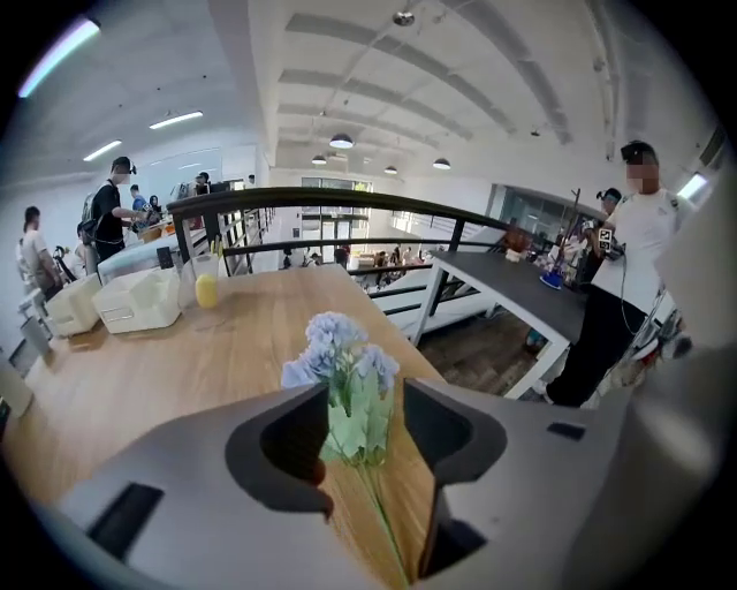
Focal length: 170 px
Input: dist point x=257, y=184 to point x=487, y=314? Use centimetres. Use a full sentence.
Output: The 3D distance between point x=257, y=184 and point x=487, y=314 comes to 574.0 cm.
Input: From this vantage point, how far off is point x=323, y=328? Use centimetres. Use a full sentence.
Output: From where the picture was taken, point x=323, y=328 is about 16.3 cm away.
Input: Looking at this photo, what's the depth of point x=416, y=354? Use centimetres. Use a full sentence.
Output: Point x=416, y=354 has a depth from the camera of 31.2 cm.
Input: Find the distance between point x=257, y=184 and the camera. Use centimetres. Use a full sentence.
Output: Along the camera's viewing axis, point x=257, y=184 is 374.2 cm out.
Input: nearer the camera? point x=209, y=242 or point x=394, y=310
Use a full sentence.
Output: Of point x=209, y=242 and point x=394, y=310, the one in front from the camera's view is point x=209, y=242.
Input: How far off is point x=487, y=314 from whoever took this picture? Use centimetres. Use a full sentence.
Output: The picture puts point x=487, y=314 at a depth of 180.2 cm.
